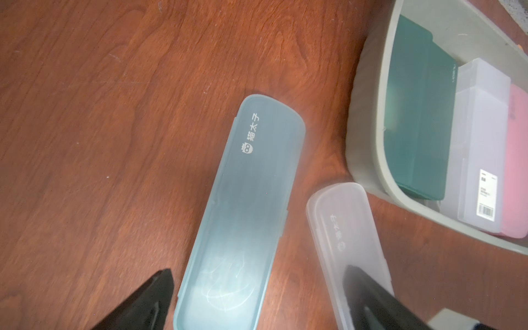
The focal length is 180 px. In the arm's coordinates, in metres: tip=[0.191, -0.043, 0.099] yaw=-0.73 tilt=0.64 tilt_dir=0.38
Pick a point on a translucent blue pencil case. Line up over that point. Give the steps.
Translucent blue pencil case: pixel (224, 283)
Spot straight below the gripper: (233, 236)
Offset right in the picture ≈ -0.007 m
Offset up in the picture ≈ -0.039 m
Picture right, in the arm's axes = (cos(yaw), sin(yaw)) = (cos(-0.73), sin(-0.73)) = (0.745, -0.667)
Picture up, in the arm's axes = (-sin(yaw), cos(yaw)) = (0.667, 0.745)
Move = offset right · picture right + offset up · picture up = -0.007 · (0.745, -0.667) + (-0.039) · (0.667, 0.745) = (-0.031, -0.024) m
Goal = tip + move = (0.191, -0.043) + (-0.031, -0.024) = (0.160, -0.067) m
Distance to move = √((-0.031)² + (-0.024)²) = 0.039 m
Lined up to begin with (within 0.02 m)? 0.039 ≥ 0.02, so no
